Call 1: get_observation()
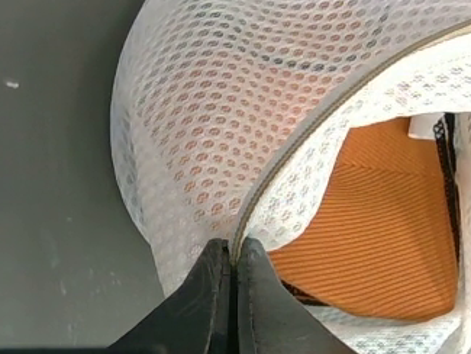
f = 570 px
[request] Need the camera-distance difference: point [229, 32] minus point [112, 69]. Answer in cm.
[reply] -3.7
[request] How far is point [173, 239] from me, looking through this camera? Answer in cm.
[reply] 15.8
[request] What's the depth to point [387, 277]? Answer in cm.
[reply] 20.1
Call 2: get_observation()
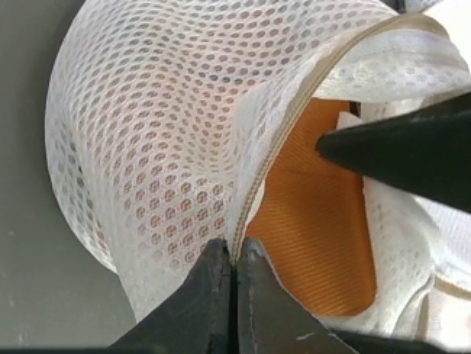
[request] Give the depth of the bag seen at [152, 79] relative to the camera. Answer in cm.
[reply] 18.8
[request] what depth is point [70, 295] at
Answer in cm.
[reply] 23.6
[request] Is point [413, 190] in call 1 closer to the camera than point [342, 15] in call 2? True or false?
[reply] False.
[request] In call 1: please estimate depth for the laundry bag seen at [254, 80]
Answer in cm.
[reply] 16.1
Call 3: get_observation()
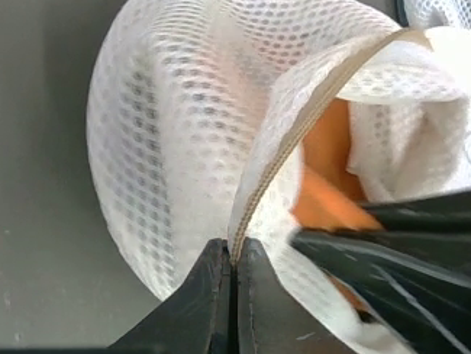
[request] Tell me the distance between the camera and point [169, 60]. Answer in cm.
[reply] 17.1
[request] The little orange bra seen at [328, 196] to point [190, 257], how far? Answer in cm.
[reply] 6.3
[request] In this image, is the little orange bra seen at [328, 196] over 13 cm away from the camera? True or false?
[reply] True.
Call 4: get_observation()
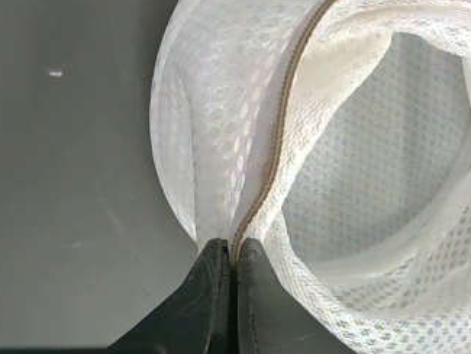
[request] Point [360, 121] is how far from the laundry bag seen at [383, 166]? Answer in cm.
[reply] 2.0
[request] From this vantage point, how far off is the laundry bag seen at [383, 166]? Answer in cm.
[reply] 22.8
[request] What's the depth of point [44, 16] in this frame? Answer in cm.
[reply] 18.7
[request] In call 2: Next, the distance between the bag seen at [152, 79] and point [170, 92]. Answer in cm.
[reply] 0.8
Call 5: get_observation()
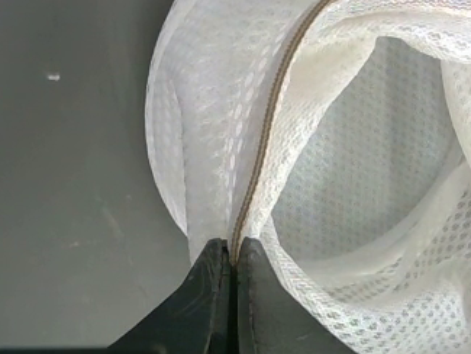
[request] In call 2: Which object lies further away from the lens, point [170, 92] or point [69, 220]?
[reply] point [69, 220]
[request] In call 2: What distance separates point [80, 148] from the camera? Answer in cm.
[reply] 19.1
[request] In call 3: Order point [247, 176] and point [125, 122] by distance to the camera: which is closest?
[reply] point [247, 176]
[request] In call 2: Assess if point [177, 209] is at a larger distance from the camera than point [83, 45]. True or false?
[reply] False.
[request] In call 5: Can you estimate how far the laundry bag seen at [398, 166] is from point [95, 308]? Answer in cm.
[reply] 13.6
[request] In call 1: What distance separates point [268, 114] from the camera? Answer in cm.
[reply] 15.4
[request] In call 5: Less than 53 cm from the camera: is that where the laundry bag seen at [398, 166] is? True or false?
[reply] True.
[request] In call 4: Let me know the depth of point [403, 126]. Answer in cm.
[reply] 22.6
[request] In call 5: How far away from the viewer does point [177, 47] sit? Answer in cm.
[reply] 17.9
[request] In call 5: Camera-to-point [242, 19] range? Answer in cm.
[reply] 15.4
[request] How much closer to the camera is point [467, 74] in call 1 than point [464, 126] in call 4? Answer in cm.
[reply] 6.3
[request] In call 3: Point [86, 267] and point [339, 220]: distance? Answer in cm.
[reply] 11.0
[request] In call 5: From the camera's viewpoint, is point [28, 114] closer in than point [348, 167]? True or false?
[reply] True.
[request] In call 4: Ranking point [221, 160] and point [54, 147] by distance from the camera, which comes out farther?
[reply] point [54, 147]
